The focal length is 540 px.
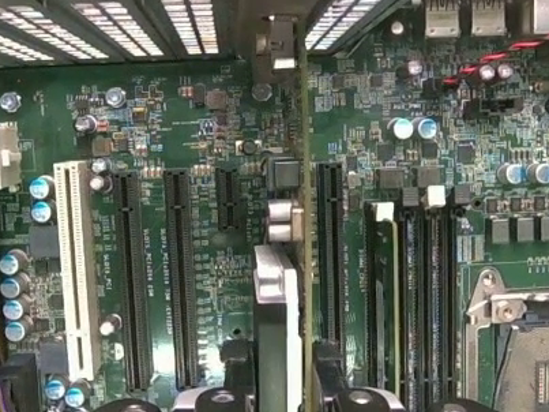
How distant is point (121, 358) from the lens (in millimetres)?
222

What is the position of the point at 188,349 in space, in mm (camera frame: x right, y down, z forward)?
(-36, 59, 224)

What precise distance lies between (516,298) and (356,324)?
6.9 centimetres

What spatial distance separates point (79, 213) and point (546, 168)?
19.0cm

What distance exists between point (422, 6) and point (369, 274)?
0.356 feet

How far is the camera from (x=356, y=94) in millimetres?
217

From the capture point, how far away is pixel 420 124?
0.22 metres

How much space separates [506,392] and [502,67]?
13.7 cm

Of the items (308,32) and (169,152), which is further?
(169,152)

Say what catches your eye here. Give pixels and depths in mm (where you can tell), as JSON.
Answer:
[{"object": "green motherboard", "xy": [202, 161], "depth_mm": 216}, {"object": "gpu", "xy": [278, 289]}]

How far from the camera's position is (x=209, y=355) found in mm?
225

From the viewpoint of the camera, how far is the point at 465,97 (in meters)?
0.22

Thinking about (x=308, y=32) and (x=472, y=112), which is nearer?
(x=308, y=32)

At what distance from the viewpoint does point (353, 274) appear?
226mm

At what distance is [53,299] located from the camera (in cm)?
21.6

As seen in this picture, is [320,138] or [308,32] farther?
[320,138]

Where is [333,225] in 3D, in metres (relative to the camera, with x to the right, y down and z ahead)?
(0.024, 0.008, 0.220)

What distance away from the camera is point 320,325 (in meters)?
0.23
